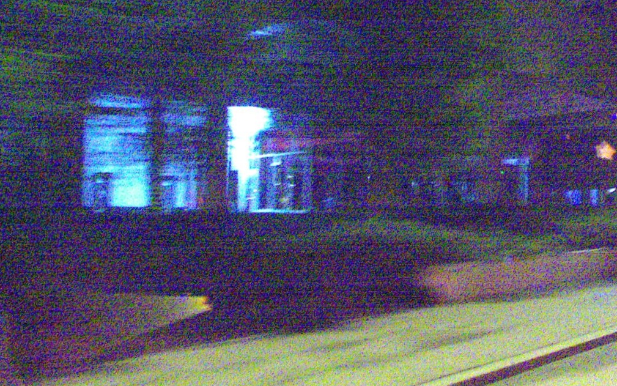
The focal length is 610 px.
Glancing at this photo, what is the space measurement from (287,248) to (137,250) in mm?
1848

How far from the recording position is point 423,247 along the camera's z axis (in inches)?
353

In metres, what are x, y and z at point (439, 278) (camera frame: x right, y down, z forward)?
(1.91, 1.19, 8.65)

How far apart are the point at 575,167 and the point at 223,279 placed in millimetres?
12113

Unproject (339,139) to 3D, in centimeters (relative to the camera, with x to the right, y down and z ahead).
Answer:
(46, -75, 887)

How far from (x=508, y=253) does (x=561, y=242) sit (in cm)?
174

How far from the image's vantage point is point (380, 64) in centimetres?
916

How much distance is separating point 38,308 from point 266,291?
2.37 meters

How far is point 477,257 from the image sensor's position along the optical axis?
9.12 meters

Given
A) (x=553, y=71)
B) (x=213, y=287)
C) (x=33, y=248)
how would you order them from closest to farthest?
(x=33, y=248), (x=213, y=287), (x=553, y=71)

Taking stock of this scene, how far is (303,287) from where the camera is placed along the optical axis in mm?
7861

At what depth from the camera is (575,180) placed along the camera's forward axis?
16.0 meters

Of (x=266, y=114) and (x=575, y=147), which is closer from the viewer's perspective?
(x=266, y=114)

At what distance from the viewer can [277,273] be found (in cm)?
755

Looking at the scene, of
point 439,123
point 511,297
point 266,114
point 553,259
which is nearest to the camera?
point 266,114

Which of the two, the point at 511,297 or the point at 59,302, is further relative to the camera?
the point at 511,297

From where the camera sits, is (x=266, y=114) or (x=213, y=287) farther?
(x=266, y=114)

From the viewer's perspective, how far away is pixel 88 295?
21.1 ft

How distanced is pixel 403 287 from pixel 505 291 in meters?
1.82

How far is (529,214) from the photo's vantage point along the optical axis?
13.0 meters

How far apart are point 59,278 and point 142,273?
734mm

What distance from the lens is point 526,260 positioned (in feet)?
31.6

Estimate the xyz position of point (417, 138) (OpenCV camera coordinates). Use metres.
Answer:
(1.89, -0.90, 10.32)
